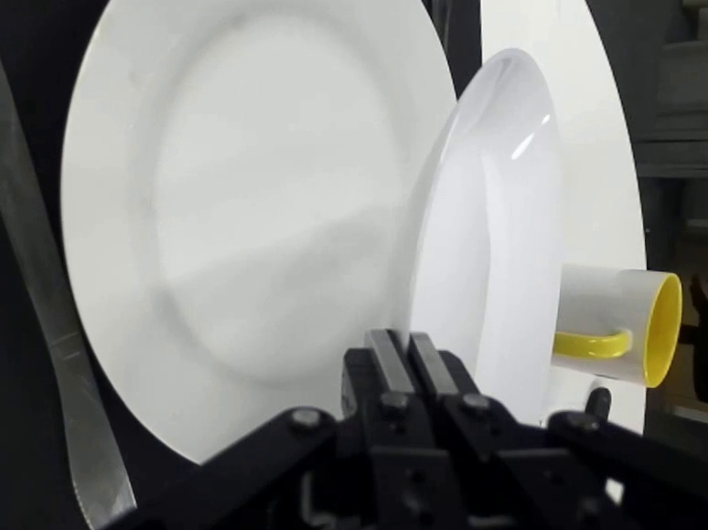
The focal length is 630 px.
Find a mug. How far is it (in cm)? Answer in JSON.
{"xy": [620, 304], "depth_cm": 42.9}
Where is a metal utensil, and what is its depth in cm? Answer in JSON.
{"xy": [104, 494], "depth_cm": 24.8}
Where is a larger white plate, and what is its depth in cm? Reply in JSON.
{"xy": [262, 103], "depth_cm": 26.6}
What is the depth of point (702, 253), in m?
3.294
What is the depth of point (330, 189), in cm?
30.5
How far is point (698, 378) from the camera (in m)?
2.640
